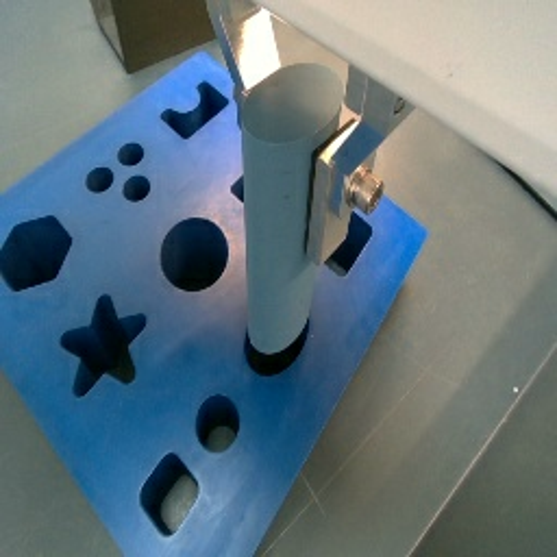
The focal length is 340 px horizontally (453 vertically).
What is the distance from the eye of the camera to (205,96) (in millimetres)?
294

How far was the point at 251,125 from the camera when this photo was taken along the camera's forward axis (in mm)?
108

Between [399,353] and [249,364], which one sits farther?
[399,353]

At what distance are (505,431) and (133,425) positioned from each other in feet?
0.792

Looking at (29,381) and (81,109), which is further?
(81,109)

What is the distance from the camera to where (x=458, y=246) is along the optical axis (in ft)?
0.995

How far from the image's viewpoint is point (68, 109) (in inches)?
13.02

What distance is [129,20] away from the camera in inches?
13.03

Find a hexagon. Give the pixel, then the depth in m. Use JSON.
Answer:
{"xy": [31, 249], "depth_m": 0.226}

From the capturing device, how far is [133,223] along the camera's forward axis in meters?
0.223

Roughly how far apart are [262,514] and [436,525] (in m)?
0.120

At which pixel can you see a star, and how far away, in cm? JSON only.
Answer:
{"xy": [101, 344], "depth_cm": 20.6}

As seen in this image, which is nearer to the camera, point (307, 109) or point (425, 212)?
point (307, 109)

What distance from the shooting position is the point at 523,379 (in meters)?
0.256

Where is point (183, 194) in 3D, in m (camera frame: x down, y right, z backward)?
(-0.045, -0.061, -0.236)

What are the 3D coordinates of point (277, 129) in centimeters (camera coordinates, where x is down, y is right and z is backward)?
(-3.6, 0.2, -10.7)

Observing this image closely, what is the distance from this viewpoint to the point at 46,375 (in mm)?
178

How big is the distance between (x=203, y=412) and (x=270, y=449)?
0.131ft

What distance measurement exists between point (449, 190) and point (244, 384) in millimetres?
261
